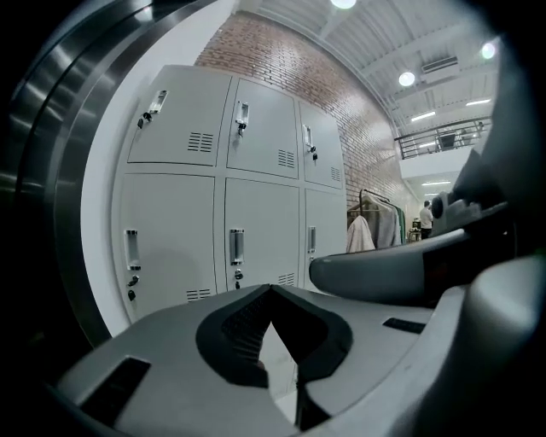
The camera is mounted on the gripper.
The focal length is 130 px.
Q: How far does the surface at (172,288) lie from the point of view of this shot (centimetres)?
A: 25.7 centimetres from the camera.
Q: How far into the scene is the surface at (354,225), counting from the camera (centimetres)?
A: Looks like 98.2 centimetres.
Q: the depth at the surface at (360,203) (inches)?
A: Estimated at 41.3 inches.
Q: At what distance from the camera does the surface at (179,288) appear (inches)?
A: I'd estimate 10.5 inches.
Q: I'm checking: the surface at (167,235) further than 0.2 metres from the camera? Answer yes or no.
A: yes
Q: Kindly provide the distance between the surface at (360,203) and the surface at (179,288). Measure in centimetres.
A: Roughly 134.0 centimetres.
